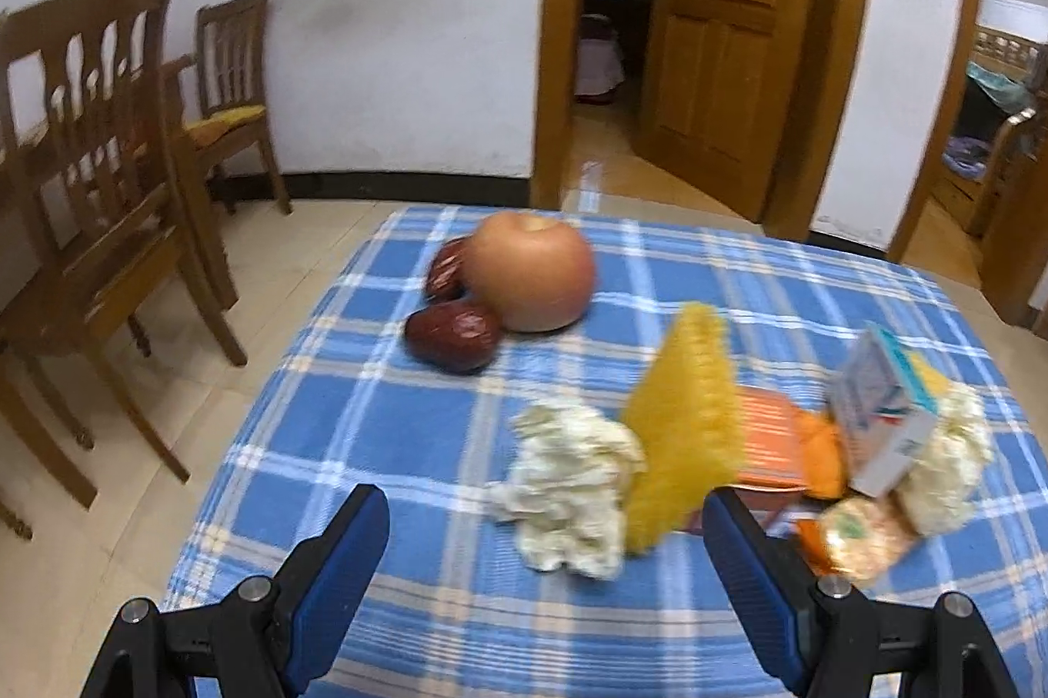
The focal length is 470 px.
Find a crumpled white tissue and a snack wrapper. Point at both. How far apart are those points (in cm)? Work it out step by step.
Crumpled white tissue: pixel (568, 486), depth ≈ 15.7 cm
Snack wrapper: pixel (859, 533), depth ≈ 16.0 cm
Offset in the image plane ≈ 12.9 cm
Depth offset = 16.0 − 15.7 = 0.3 cm
Distance = √(offset in the image plane² + depth offset²) = √(12.9² + 0.3²) = 12.9 cm
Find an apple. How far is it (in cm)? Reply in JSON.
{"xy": [532, 271], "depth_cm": 23.9}
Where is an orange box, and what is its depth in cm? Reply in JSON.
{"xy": [774, 452], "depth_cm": 16.4}
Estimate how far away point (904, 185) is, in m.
1.23
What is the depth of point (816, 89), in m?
1.15
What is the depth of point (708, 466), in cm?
12.9
